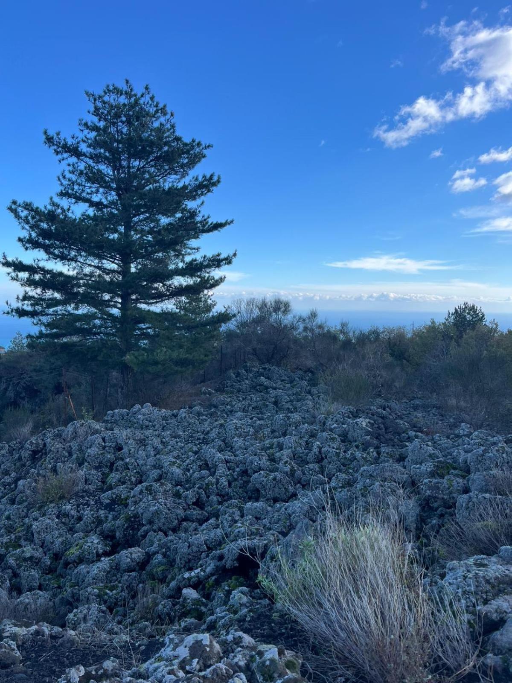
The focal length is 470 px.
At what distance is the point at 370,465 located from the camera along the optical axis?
18.5ft

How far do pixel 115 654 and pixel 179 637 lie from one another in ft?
1.69

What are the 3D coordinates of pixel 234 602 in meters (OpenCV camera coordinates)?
(-0.14, 1.74, 3.11)

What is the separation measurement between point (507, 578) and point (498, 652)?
541 millimetres

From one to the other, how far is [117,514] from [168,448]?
1838mm

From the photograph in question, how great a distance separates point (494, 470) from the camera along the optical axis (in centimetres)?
459

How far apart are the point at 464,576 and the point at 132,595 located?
278 centimetres

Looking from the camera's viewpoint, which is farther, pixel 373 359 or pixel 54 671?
pixel 373 359

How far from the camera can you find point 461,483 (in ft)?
15.1

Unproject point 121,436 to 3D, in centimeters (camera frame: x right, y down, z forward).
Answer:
(-223, 157, 777)

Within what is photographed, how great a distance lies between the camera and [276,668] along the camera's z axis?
2064 millimetres

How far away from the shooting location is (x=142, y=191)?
14438 mm

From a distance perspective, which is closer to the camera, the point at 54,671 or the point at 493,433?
the point at 54,671

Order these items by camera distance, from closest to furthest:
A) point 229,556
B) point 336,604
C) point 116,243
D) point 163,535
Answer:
point 336,604 < point 229,556 < point 163,535 < point 116,243

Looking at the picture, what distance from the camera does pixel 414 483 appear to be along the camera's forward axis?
199 inches

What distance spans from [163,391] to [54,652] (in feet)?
37.2

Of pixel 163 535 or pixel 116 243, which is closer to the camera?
pixel 163 535

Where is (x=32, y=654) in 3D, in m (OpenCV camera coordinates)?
(-1.26, 1.77, 2.64)

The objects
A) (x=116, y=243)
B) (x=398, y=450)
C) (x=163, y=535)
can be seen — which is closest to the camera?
(x=163, y=535)

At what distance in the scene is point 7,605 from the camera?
12.6ft

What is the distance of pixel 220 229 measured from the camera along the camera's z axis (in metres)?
15.7

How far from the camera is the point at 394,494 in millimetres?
4555

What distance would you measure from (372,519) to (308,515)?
1.32m
